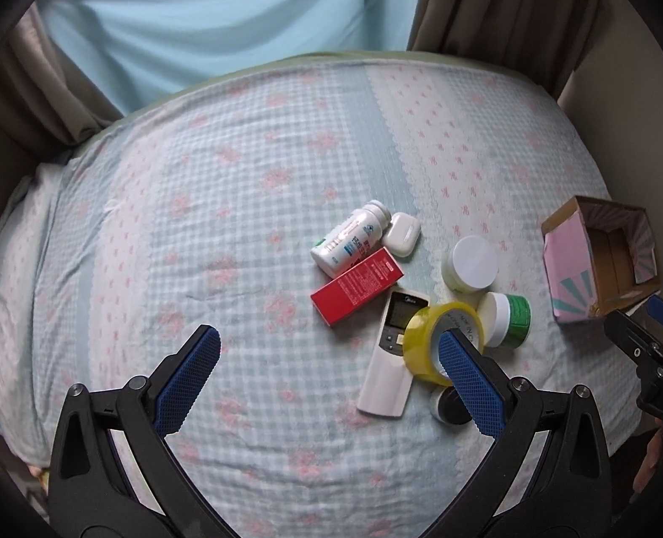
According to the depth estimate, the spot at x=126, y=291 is 33.9 cm from the camera.
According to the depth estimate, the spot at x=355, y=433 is 27.2 cm from the camera.
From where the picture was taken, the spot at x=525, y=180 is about 35.1 cm away.
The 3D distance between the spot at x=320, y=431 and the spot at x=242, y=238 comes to 28.0 cm.
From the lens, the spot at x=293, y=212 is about 35.8 cm away.
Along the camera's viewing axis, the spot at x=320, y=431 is 27.4 cm out.
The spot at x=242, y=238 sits 35.2 cm from the camera.
